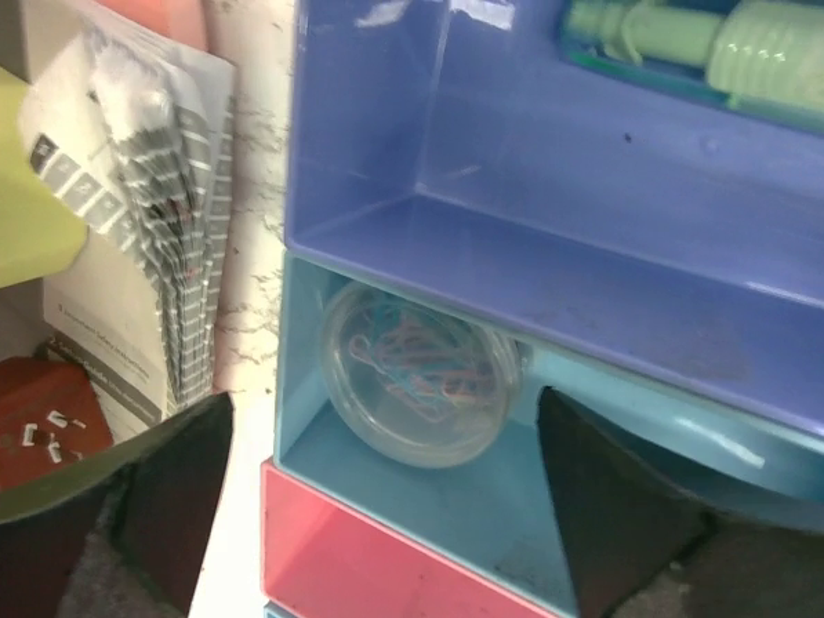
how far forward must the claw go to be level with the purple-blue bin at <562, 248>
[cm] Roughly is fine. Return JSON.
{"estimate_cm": 4}
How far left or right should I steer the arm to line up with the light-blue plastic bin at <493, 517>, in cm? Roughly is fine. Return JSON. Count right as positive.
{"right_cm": 3}
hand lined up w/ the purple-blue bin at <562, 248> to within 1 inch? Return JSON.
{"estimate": false}
